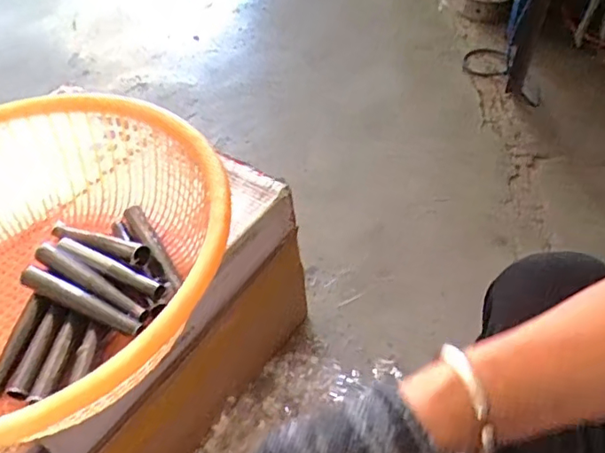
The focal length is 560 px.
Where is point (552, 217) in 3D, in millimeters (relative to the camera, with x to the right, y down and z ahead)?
(452, -16, 1020)

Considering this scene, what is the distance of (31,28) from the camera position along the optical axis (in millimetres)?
1417

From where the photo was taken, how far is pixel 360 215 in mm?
1011

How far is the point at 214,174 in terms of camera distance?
0.535m

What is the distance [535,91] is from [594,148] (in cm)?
17.0

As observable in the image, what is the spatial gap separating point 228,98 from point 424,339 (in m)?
0.725

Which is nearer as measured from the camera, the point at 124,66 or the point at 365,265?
the point at 365,265

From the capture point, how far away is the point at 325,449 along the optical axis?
0.265 meters

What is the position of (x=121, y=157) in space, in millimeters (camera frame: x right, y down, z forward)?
(-214, -82, 655)

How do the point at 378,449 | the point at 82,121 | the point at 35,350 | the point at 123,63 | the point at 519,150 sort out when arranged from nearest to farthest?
the point at 378,449, the point at 35,350, the point at 82,121, the point at 519,150, the point at 123,63

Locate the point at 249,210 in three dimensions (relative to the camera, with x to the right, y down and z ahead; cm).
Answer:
(-6.4, -1.9, 67.1)

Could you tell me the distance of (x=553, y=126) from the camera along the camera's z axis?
1208 millimetres

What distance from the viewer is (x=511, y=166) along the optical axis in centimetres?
113.0

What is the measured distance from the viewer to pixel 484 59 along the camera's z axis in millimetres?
1330

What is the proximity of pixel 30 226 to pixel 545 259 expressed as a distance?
1.881 ft

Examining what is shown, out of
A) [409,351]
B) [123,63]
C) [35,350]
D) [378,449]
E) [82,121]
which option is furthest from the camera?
[123,63]

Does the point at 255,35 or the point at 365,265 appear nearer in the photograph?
the point at 365,265

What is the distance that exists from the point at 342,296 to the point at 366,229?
0.470 feet

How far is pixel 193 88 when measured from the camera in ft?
4.266

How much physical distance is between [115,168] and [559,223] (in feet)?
2.531

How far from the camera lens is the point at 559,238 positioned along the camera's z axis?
1.005m

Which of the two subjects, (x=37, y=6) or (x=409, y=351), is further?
(x=37, y=6)

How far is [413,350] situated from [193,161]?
48.3 centimetres
